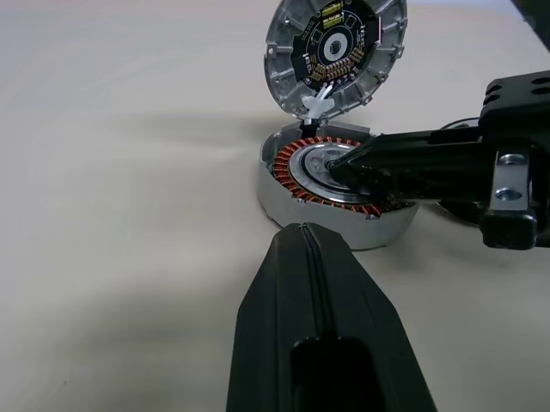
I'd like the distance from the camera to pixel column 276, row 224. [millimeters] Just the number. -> 193
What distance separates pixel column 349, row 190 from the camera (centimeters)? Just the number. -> 18
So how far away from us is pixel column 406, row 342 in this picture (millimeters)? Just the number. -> 62
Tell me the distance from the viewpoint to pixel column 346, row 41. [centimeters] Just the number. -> 20
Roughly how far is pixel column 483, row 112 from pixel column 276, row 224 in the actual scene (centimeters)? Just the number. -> 11
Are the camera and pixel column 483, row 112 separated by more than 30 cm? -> no
